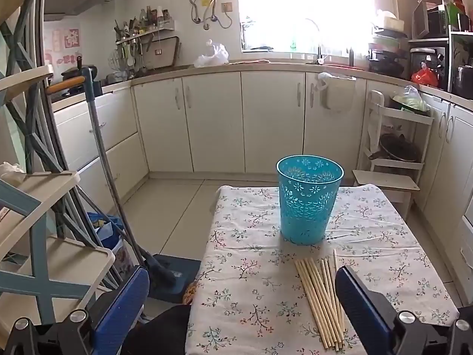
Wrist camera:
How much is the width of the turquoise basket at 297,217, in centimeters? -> 11.1
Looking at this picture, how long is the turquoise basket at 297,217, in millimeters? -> 195
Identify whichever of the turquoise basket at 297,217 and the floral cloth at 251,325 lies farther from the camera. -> turquoise basket
